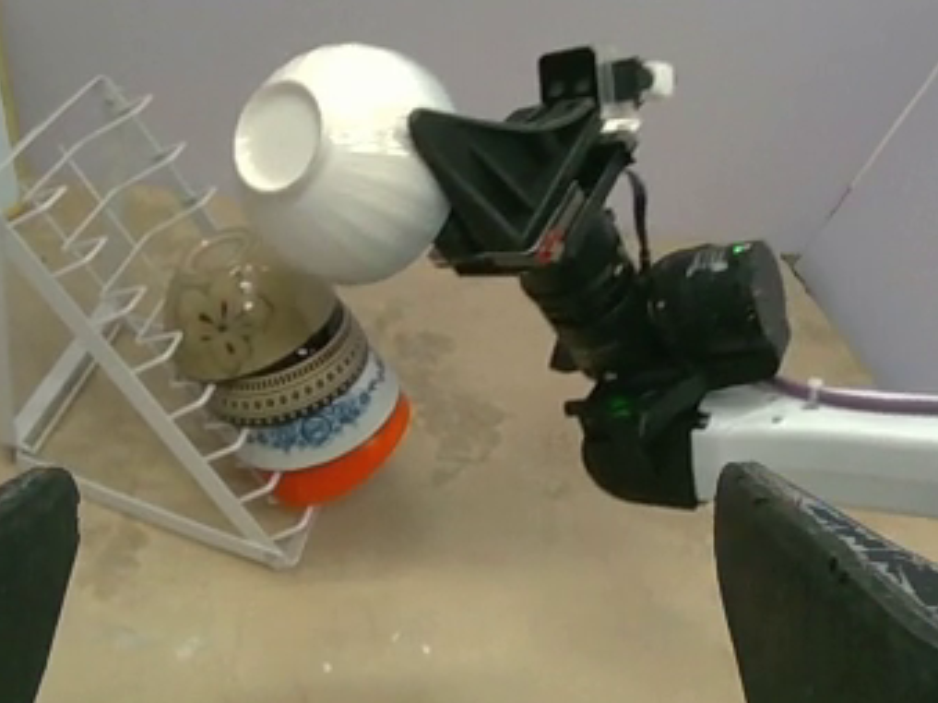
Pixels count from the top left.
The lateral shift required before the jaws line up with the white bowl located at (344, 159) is 3.8 centimetres left.
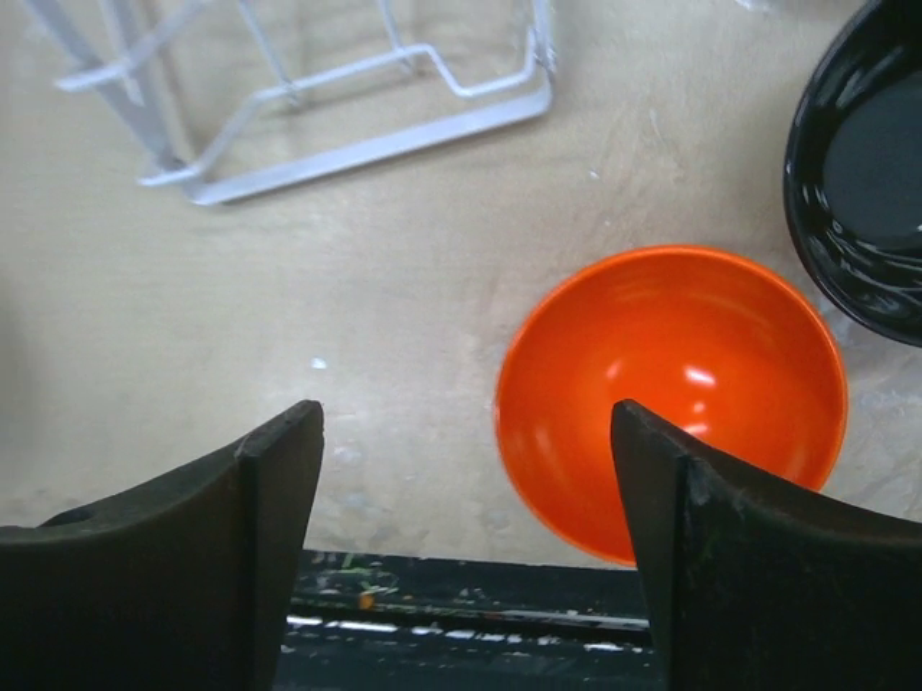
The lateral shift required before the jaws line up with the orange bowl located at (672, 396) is 7.9 centimetres right.
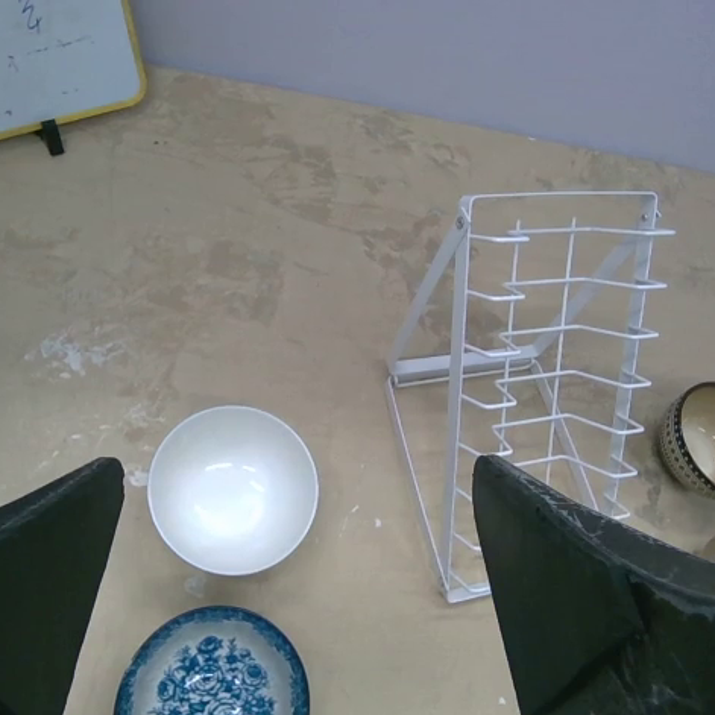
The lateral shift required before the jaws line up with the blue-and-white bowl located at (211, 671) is 7.4 centimetres left.
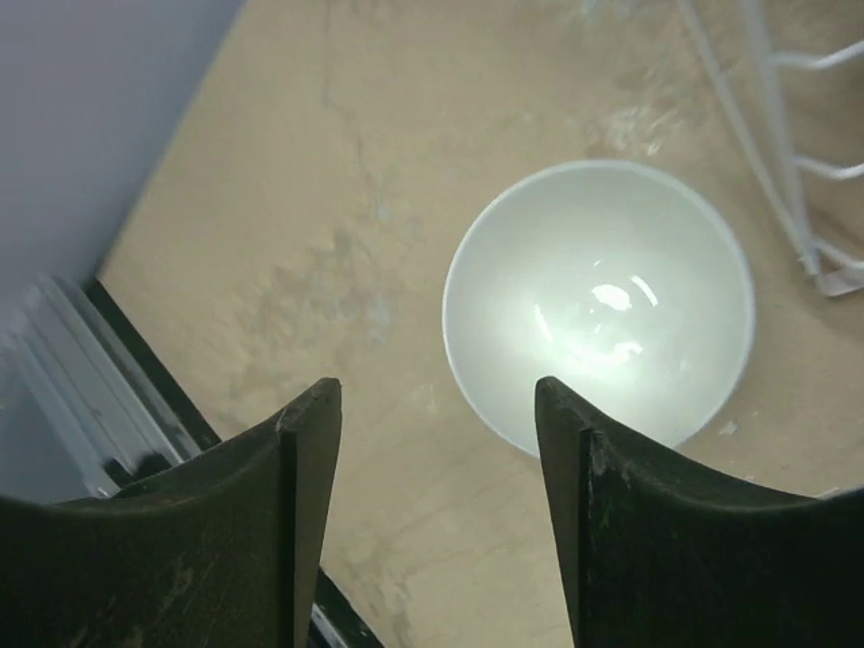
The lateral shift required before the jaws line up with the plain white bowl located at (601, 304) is 7.4 centimetres right.
